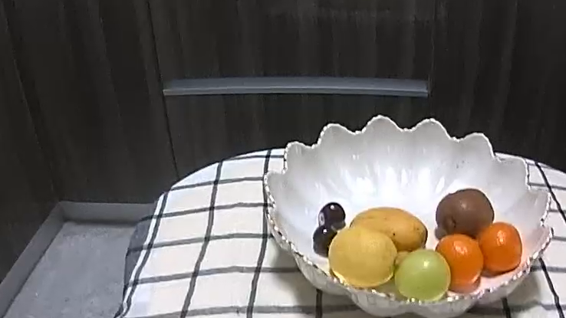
Prompt: is a 0.024 m opening between the fingers too small for the lemon at (363, 255)?
A) Yes
B) No
Response: A)

Prompt: In this image, would the kiwi at (464, 211) be right or left of the lemon at (363, 255)?
A) right
B) left
Response: A)

Prompt: Must the mango at (389, 227) go left or right to be in the horizontal centre of the picture?
A) right
B) left
Response: B)

Prompt: Relative to the photo, should the mango at (389, 227) be pushed down or up so it arrives at the white scalloped bowl at (393, 165)?
A) up
B) down
Response: A)

Prompt: Work out the camera-relative left/right, up/down and forward/back move that takes the green grape at (422, 274) to the spot where the mango at (389, 227) is.
A) 0.014 m to the left, 0.038 m up, 0.058 m forward
B) 0.014 m to the left, 0.038 m down, 0.058 m forward
Response: A)

